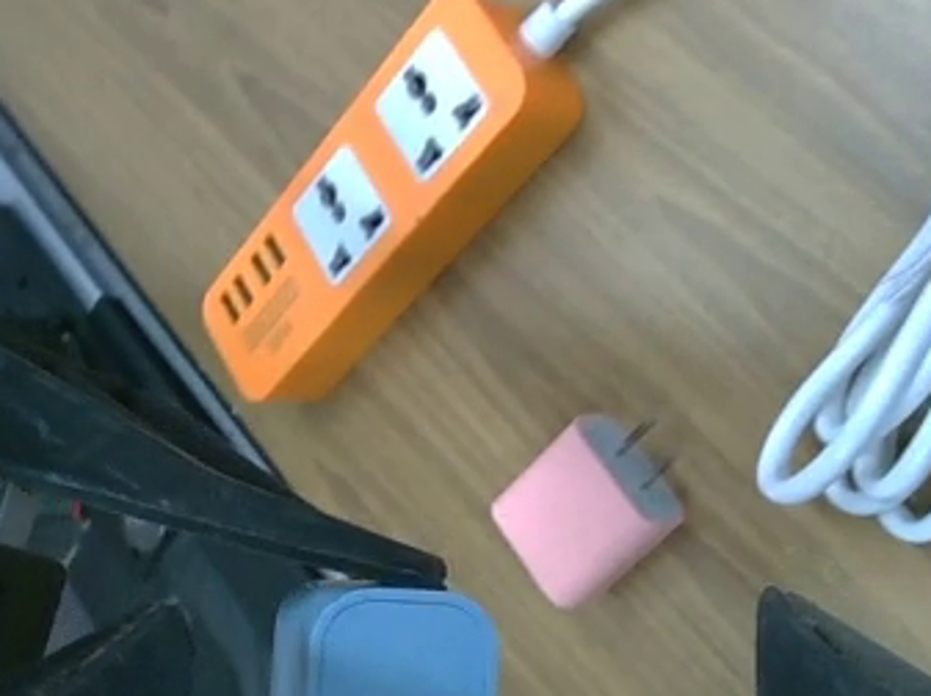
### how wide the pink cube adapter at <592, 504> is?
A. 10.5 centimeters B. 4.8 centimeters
B.

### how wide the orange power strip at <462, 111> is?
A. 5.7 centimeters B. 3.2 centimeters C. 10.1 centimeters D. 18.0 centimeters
A.

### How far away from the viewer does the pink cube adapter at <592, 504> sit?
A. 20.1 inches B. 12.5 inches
B.

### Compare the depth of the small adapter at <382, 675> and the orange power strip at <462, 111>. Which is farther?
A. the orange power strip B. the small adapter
A.

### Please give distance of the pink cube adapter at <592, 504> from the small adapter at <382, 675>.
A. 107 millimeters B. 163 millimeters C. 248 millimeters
B.

